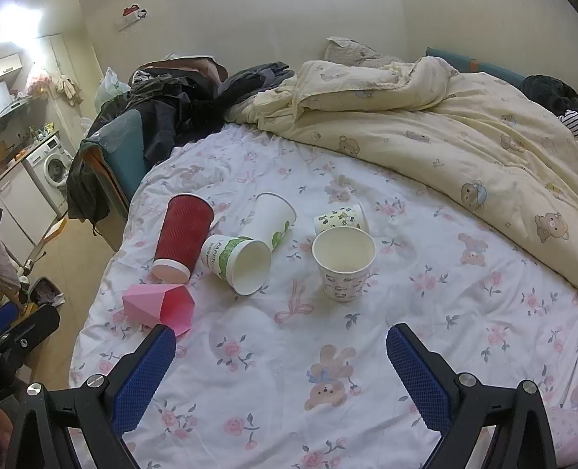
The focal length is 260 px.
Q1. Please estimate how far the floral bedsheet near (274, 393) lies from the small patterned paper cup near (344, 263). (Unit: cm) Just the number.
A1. 16

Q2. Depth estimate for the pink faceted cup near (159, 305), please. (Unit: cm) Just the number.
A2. 27

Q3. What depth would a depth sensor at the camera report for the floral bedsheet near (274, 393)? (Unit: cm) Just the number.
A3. 23

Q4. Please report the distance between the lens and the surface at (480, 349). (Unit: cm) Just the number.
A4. 21

